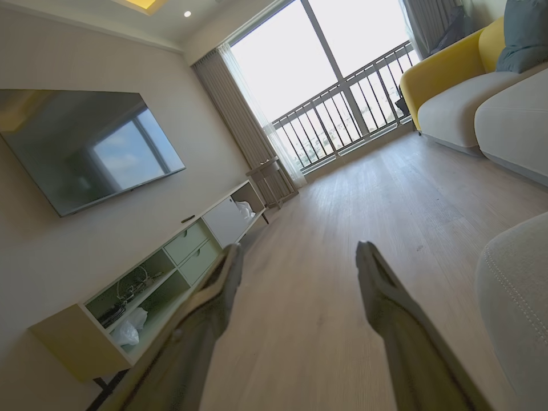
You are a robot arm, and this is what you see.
Along the viewing direction, how far away is the surface at [443, 218]? Round it. Answer: ~4ft
Which is further off, the surface at [93, 220] or the surface at [484, 237]? Answer: The surface at [93, 220]
Quick check: how far is the surface at [301, 303] from the surface at [102, 247]? Round it. Answer: ~4ft
Which is the far one, the surface at [285, 93] or the surface at [301, 303]? Answer: The surface at [285, 93]
Camera distance of the surface at [330, 85]? Round it. Answer: ~12ft
i need the depth for the surface at [102, 247]
Round it. Answer: ~6ft
